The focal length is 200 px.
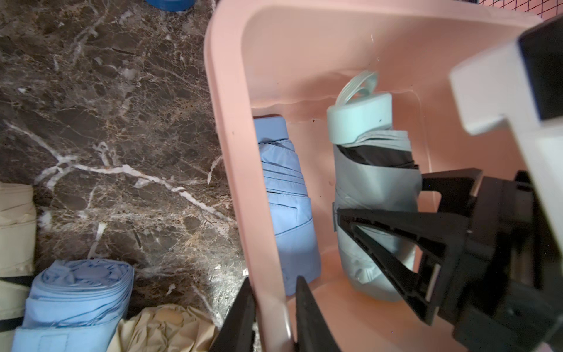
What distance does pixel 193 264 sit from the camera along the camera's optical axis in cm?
20.3

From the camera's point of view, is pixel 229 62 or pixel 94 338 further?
pixel 94 338

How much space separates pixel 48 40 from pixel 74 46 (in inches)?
0.69

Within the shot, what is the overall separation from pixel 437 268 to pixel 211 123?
0.209m

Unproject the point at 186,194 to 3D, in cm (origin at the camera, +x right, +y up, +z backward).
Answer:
(-9.0, -1.8, -20.2)

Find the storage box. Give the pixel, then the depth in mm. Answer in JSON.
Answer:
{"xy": [227, 121], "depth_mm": 76}

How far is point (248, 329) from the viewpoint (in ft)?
0.209

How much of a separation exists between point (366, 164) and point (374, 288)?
0.090 metres

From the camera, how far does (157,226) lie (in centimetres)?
19.3

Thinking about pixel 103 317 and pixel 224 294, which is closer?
pixel 103 317

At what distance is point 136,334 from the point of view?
15.5 centimetres

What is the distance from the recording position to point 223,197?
21.4 cm

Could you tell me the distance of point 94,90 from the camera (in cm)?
17.8

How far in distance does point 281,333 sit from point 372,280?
102 mm

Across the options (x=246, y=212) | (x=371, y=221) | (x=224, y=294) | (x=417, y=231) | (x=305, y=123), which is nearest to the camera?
(x=246, y=212)

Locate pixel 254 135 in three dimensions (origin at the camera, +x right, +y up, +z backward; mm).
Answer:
(-8, 15, -79)

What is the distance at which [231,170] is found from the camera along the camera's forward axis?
0.249ft

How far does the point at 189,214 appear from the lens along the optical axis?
202 mm
